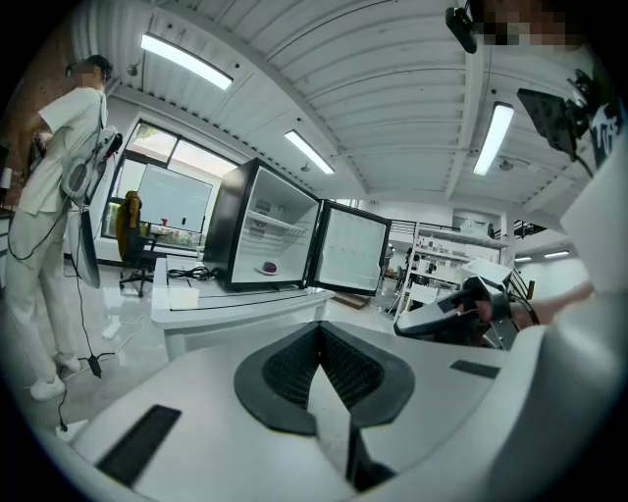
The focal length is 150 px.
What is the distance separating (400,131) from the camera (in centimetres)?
166.3

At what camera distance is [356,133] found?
6.540 ft

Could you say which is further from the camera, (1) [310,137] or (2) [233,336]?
(1) [310,137]

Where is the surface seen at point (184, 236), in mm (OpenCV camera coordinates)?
(-3184, -315, 2908)

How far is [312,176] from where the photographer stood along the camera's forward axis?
382.5 centimetres

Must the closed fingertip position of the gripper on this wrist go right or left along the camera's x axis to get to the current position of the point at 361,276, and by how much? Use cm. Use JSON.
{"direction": "right", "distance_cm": 24.8}

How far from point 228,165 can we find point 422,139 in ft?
13.352

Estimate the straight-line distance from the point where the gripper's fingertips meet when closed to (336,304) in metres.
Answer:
3.083

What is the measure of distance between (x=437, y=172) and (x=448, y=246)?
1.484 meters

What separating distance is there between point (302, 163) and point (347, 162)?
44.93 inches

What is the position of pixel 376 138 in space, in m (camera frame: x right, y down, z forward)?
(0.981, -1.811, 1.979)

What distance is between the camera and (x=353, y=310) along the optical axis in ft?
9.149

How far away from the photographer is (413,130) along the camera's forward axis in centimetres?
154.8

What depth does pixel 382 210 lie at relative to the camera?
159.35 inches

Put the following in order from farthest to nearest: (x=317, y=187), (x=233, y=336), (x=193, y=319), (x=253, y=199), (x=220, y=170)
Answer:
(x=317, y=187), (x=220, y=170), (x=253, y=199), (x=233, y=336), (x=193, y=319)

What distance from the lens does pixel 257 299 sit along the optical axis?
0.516 m

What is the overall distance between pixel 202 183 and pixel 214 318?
284.6cm

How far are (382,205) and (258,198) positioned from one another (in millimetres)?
4167

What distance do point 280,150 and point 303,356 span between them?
3.667 metres

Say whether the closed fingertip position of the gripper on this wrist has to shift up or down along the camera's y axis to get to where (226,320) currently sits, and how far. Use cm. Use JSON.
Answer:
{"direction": "down", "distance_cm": 14.1}

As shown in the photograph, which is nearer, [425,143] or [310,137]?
[425,143]

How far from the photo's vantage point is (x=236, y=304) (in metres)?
0.430

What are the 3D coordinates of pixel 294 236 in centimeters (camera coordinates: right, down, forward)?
(-12.0, -7.4, 83.3)

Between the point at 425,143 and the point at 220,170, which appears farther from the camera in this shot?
the point at 220,170

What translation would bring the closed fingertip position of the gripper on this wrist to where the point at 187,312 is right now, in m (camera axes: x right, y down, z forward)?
(-0.336, 0.107, 0.183)

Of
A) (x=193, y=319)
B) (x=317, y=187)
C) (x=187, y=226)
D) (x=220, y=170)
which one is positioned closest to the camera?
(x=193, y=319)

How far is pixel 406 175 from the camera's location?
270.5 cm
